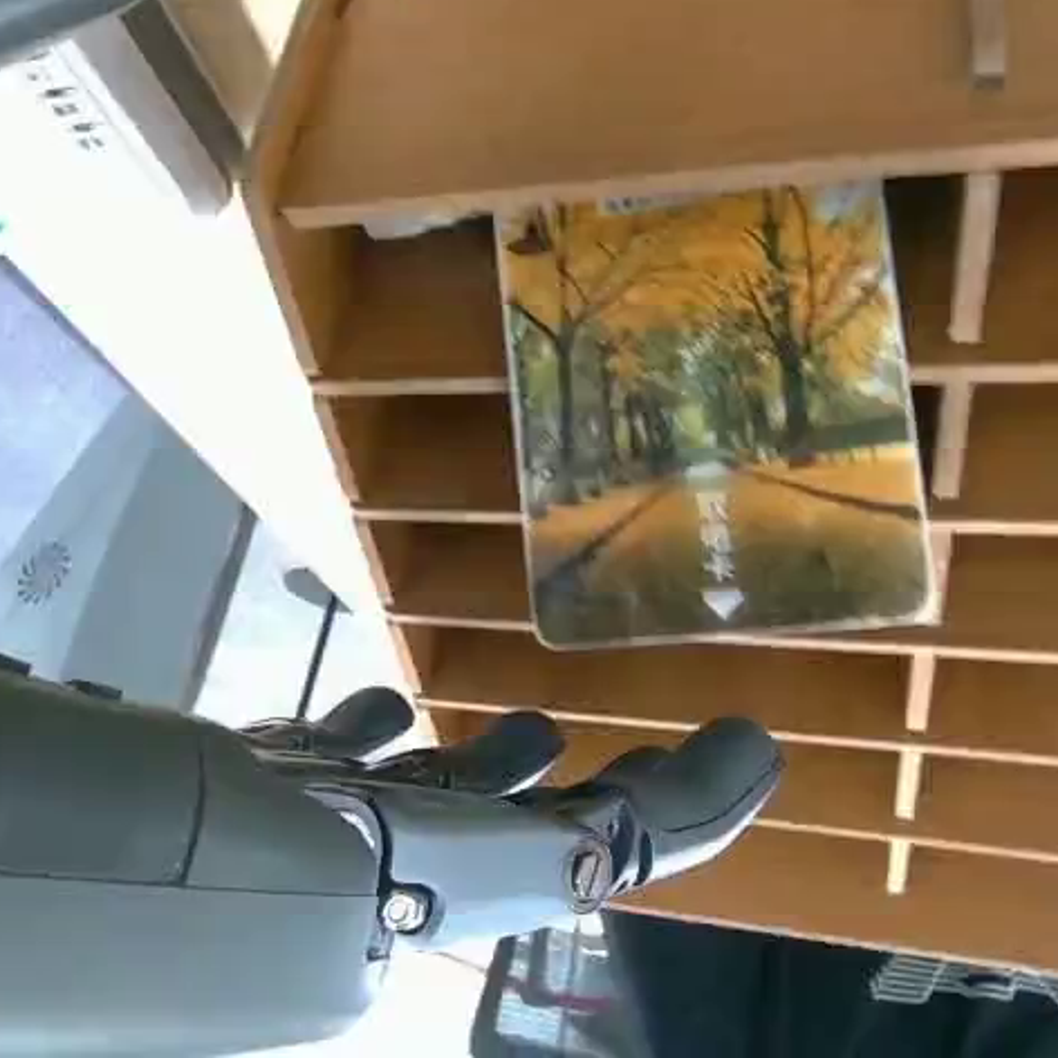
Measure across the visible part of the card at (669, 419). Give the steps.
True size ≈ 5.4 cm
Edges: (517, 432), (910, 399)
Apparent size = √((910 - 517)² + (432 - 399)²) = 394 px
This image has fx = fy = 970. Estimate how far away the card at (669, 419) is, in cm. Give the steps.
Depth = focal length × true size / apparent size = 970 × 5.4 / 394 = 13.3 cm
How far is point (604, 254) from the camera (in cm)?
13.9
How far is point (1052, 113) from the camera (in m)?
0.11
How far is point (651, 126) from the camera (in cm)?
13.1
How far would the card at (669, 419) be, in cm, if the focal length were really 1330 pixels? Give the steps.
Depth = focal length × true size / apparent size = 1330 × 5.4 / 394 = 18.2 cm
